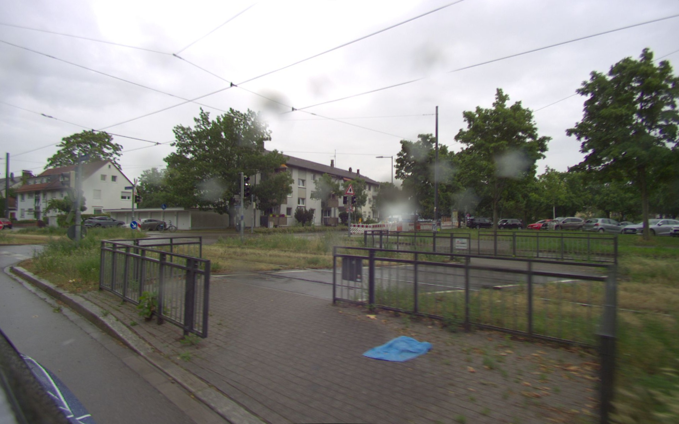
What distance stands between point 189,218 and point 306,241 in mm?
29050

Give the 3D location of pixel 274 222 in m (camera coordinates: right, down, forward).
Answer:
(-7.64, 1.41, 45.55)

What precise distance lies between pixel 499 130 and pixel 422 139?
10866 mm

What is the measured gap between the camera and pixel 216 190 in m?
35.9

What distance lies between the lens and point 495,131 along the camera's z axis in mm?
23479

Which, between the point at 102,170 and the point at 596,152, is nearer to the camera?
the point at 596,152

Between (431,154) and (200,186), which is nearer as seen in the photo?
(431,154)

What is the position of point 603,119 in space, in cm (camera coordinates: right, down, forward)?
(1442, -476, 1887)

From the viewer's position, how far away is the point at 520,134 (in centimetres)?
2291

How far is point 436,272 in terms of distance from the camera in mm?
12005

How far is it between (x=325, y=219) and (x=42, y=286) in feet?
164

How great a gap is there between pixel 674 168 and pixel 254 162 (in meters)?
31.1

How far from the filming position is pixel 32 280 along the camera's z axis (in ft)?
26.4

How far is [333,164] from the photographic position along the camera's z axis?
68472mm

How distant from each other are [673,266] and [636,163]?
15010 mm

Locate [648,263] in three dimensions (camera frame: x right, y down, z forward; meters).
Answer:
(8.09, 1.32, 9.09)

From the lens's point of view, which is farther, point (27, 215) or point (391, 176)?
point (27, 215)

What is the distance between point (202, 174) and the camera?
35685mm

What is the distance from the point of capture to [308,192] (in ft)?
179

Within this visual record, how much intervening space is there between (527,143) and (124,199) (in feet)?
217

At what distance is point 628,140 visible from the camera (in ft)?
58.0

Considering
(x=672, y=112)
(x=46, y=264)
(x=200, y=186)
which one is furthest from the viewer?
(x=200, y=186)

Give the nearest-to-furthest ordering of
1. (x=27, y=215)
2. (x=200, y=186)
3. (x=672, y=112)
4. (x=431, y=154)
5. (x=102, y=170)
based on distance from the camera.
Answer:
(x=672, y=112) < (x=431, y=154) < (x=200, y=186) < (x=102, y=170) < (x=27, y=215)
